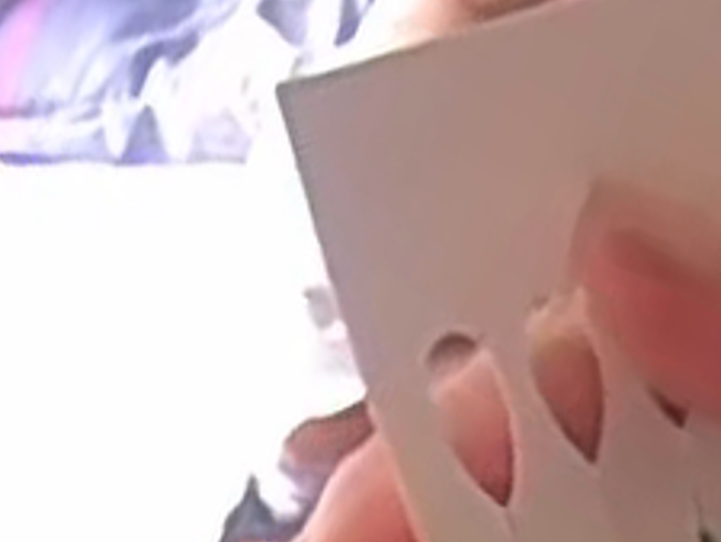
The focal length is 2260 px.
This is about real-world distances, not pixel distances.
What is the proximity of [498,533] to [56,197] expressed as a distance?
1463 mm

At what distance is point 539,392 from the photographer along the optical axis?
198 mm

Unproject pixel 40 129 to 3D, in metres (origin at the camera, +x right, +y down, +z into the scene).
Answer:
(-0.234, -0.103, 1.665)

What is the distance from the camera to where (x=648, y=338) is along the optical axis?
194 millimetres

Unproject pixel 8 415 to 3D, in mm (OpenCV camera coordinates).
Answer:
(-240, 98, 1540)

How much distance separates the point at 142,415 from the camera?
5.216 feet

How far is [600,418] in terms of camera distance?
201 mm

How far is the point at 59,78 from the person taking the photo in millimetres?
1693

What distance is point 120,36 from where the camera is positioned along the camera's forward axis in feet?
5.759

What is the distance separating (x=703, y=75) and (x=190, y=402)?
1.417 m

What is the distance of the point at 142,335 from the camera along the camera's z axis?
5.324 ft

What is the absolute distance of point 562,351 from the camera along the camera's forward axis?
0.654 feet

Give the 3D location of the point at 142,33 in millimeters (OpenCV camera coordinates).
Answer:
(-169, -183, 1768)

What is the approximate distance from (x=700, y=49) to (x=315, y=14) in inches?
60.57

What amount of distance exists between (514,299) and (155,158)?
1487mm

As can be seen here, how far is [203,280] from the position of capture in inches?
65.49
